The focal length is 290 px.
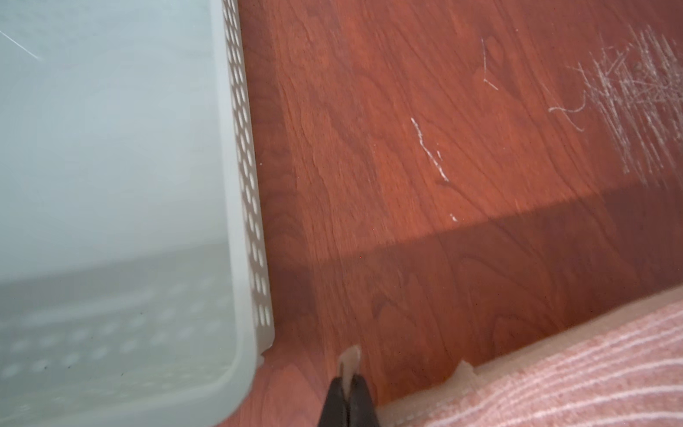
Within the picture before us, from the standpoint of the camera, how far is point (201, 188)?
19.8cm

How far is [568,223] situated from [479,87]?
0.11 meters

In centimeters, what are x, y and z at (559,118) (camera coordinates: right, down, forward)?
(16.5, -6.7, 21.6)

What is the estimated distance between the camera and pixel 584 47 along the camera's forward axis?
0.23m

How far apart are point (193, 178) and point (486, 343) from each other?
0.21 metres

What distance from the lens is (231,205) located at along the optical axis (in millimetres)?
106

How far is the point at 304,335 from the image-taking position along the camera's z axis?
0.17 m

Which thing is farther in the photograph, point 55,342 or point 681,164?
point 681,164

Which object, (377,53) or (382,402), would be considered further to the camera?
(377,53)

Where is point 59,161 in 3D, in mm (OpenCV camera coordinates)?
(-191, -33, 204)

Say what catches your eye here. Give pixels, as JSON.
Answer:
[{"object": "mint-green perforated basket", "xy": [240, 132]}]

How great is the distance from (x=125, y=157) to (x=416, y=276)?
0.21 metres

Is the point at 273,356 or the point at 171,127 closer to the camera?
the point at 273,356

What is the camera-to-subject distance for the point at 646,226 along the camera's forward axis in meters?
0.19

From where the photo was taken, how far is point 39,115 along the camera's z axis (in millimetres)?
214

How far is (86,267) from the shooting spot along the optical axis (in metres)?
0.18

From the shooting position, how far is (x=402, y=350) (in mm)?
170

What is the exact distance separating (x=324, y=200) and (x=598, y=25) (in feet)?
0.90
